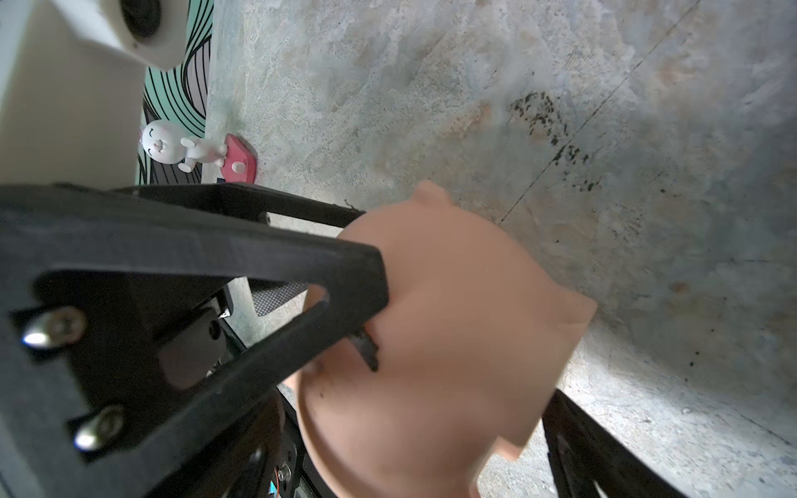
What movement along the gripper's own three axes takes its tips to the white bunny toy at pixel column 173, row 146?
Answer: 10.2 inches left, 1.7 inches up, 10.1 inches forward
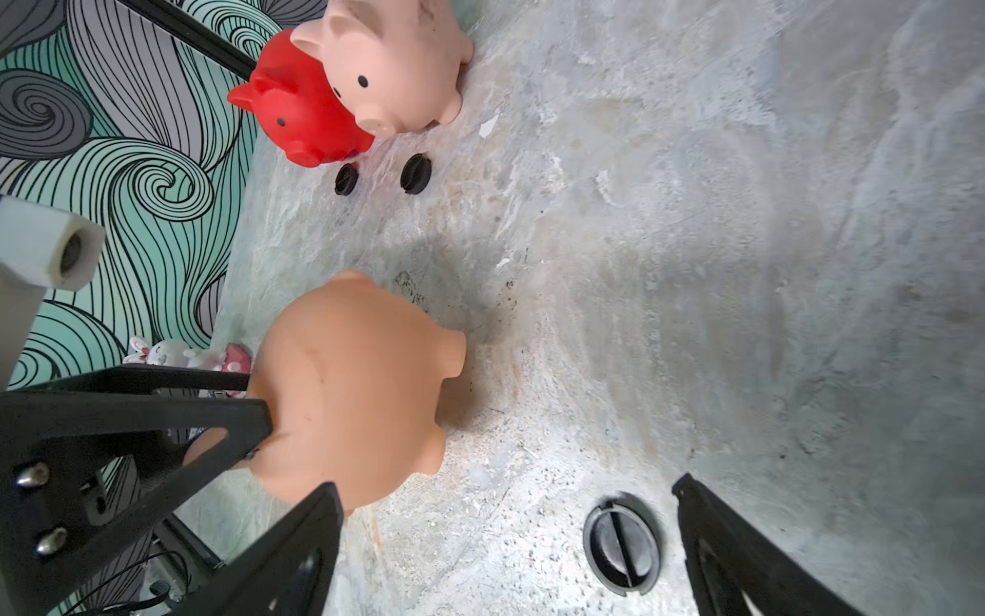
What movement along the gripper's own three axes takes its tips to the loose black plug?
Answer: 2.2 inches right, 3.2 inches down, 1.5 inches forward
